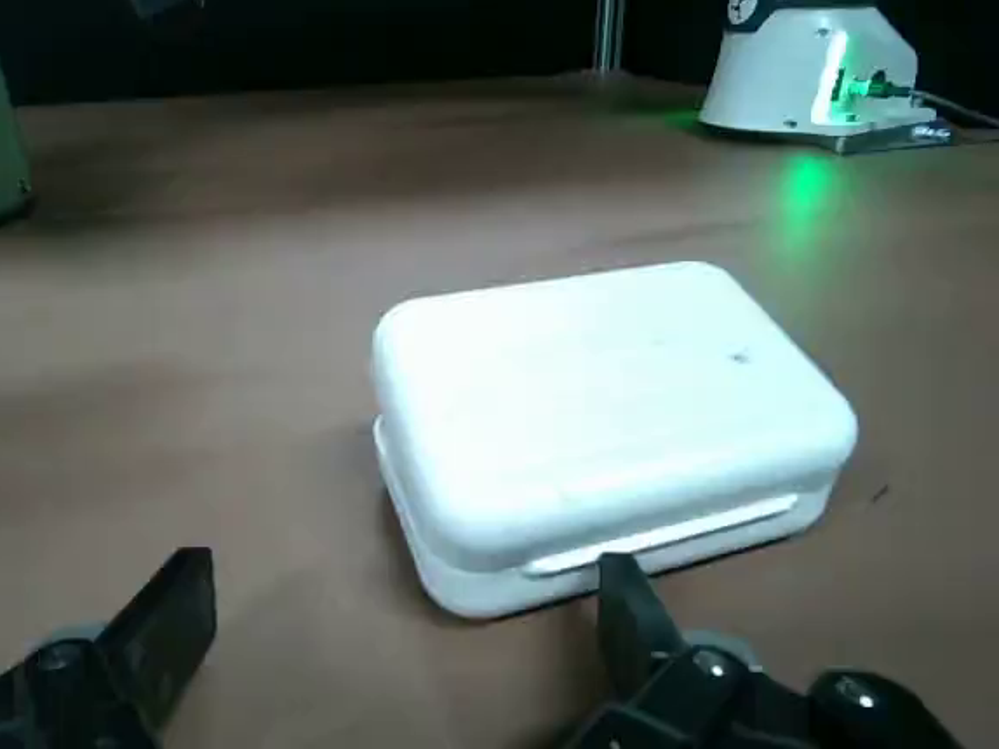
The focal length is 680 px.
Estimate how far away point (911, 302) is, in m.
0.305
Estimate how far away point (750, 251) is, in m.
0.369
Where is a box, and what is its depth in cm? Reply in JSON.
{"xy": [575, 418], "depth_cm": 15.0}
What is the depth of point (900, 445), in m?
0.208
